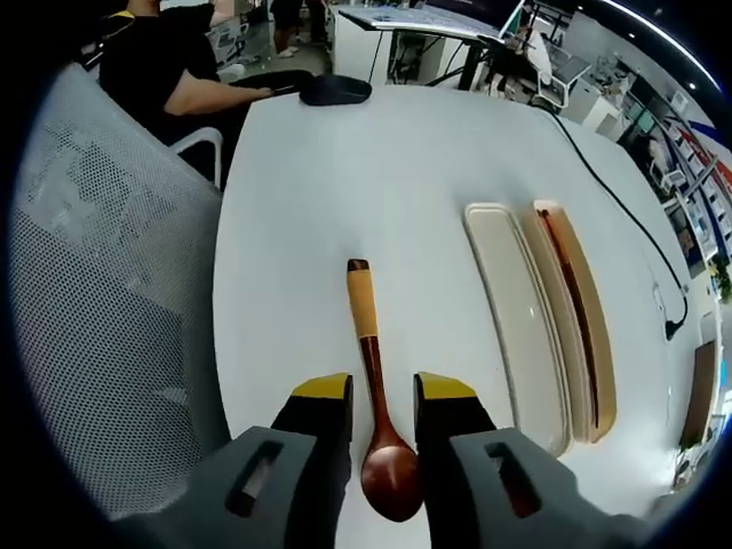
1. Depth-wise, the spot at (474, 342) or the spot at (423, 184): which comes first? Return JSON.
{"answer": "spot at (474, 342)"}
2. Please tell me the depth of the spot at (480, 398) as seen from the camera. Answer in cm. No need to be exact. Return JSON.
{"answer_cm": 14}
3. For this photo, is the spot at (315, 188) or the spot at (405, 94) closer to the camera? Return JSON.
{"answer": "spot at (315, 188)"}
